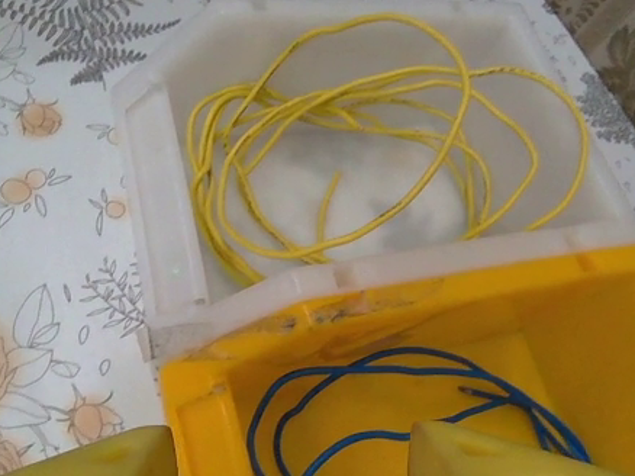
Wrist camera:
Since the white bin at (232, 39) won't move, the glossy yellow bin at (590, 330) must go to the left in the image to meet it.
The way the white bin at (232, 39) must go, vertically in the frame, to land at the glossy yellow bin at (590, 330) is down.
